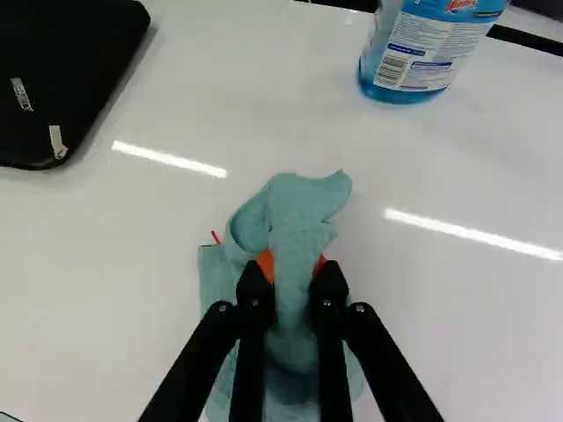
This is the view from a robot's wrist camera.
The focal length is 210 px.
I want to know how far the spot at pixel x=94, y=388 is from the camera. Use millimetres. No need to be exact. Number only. 180
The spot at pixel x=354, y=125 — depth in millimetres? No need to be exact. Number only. 259
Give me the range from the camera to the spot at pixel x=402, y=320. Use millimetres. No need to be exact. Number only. 197
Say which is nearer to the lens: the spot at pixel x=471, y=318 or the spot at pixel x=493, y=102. spot at pixel x=471, y=318
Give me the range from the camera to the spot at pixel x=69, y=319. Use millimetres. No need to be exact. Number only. 196
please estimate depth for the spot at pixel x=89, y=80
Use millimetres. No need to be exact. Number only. 244
